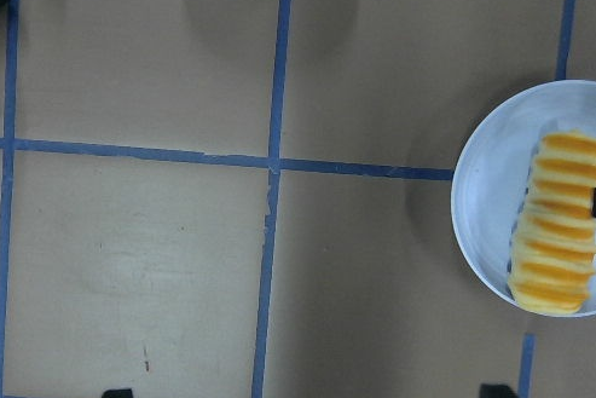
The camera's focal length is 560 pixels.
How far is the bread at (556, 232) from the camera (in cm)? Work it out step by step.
Actual size ≈ 15.0 cm
Edges: (543, 312), (575, 131)
Size in the image = √((575 − 543)² + (312 − 131)²) = 184 px
Depth = focal length × actual size / size in the image = 560 × 15.0 / 184 = 45.7 cm
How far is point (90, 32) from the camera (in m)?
0.493
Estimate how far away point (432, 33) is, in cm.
48.5
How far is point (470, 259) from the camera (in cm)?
47.2
